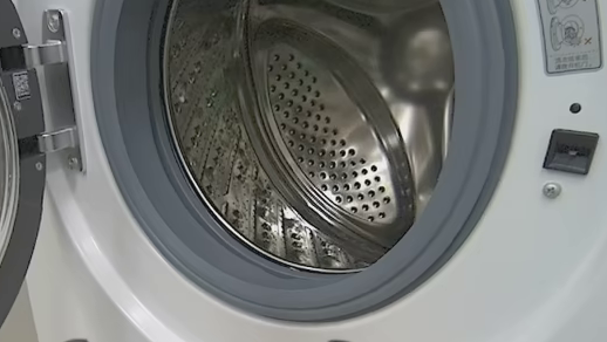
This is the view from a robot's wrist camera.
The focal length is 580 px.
[request] Any idea how far the surface at <420, 55> is from the bare steel drum at <319, 79>? Spell it out.
[reply] Thirteen centimetres
[request] Could you figure out which of the bare steel drum at <319, 79> and the door hinge at <53, 87> is farther away?
[reply] The bare steel drum
[request] Camera distance of the surface at <421, 339>? Spell it out.
[reply] Forty-two centimetres
[request] From this vantage point, how far off is the surface at <198, 336>? Spell it out.
[reply] Fifty-three centimetres
[request] From the camera, how far is the surface at <420, 55>? Spell it out.
[reply] Seventy-six centimetres
[request] I want to know how far the surface at <227, 48> is from the camera. Spell it out.
[reply] Eighty-three centimetres
[request] What's the range from the camera to the surface at <62, 77>? Spell it out.
[reply] Fifty-two centimetres
[request] Which sits further from the lens, the surface at <388, 274> or the surface at <95, 289>?
[reply] The surface at <95, 289>
